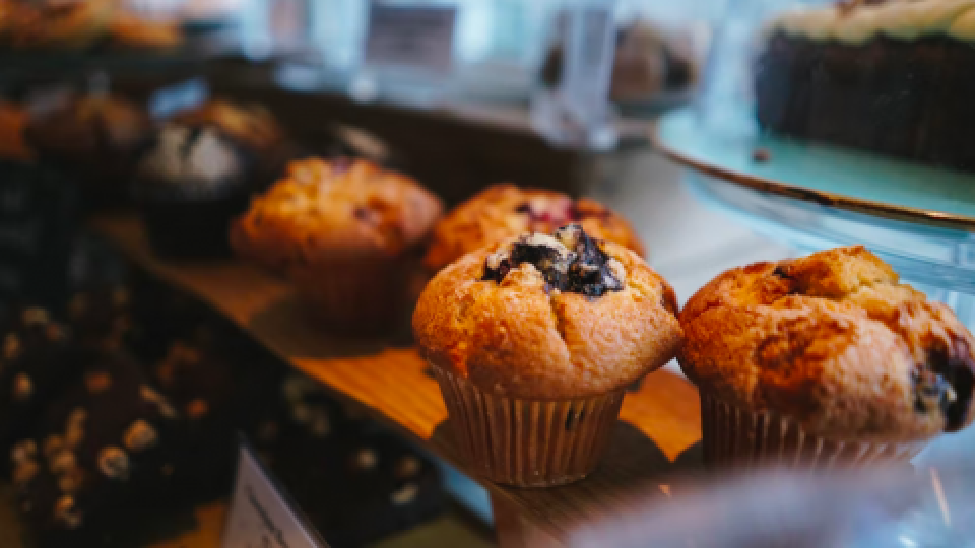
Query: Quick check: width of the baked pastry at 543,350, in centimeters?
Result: 8.3 cm
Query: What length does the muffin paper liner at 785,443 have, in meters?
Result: 0.063 m
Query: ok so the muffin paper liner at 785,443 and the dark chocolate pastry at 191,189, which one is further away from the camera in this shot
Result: the dark chocolate pastry
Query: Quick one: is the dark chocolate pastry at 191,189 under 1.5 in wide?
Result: no
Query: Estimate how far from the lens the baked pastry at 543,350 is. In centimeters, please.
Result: 26.4 cm
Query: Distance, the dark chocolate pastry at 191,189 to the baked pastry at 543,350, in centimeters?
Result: 29.6 cm
